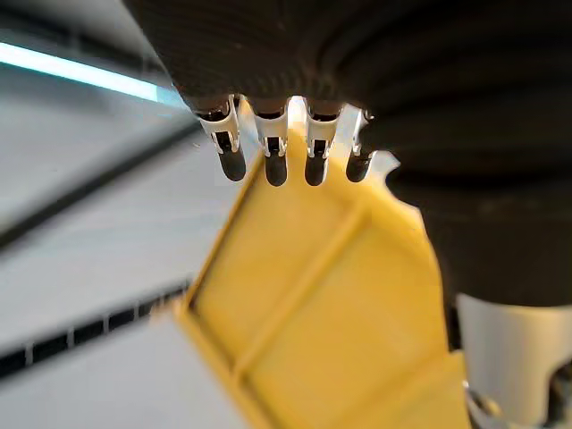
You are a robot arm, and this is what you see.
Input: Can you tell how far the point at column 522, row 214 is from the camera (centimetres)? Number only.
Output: 6
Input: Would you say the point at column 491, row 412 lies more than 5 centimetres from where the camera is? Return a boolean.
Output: true
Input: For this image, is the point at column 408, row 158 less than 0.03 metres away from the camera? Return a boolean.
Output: false
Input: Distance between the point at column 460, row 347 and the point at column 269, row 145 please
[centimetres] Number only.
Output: 12
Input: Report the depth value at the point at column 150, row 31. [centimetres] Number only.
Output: 7
